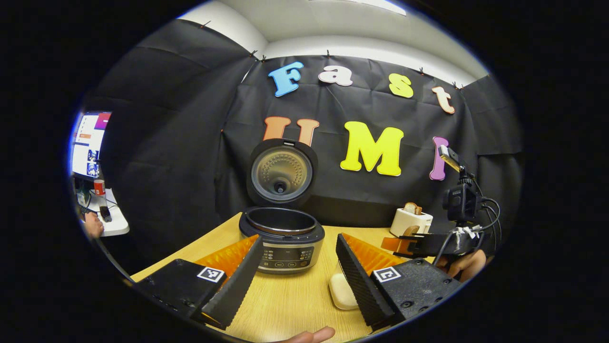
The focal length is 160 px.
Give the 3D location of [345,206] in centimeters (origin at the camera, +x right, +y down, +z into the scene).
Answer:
(21.5, 19.5, 74.0)

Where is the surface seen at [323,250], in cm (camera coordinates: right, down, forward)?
(6.9, 31.1, 46.6)

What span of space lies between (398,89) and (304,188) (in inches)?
34.86

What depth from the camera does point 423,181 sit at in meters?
0.642

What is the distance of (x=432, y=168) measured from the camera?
0.624 m

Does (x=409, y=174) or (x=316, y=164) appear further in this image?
(x=409, y=174)

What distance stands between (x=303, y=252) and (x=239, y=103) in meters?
0.992

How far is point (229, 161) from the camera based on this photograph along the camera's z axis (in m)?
0.816

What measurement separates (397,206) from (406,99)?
28.32 inches

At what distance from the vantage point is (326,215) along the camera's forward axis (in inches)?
30.06

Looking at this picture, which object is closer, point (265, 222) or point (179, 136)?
point (265, 222)

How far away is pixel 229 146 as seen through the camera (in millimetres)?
800

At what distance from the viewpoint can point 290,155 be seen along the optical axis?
1.453 ft

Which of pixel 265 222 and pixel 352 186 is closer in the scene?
pixel 265 222

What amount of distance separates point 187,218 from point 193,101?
2.488 feet

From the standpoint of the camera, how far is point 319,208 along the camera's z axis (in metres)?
0.759

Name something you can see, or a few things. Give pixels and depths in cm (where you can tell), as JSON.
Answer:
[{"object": "rice cooker", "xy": [283, 238], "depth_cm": 28.9}, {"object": "white container", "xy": [341, 291]}]

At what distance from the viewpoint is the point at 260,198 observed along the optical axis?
46.0 cm
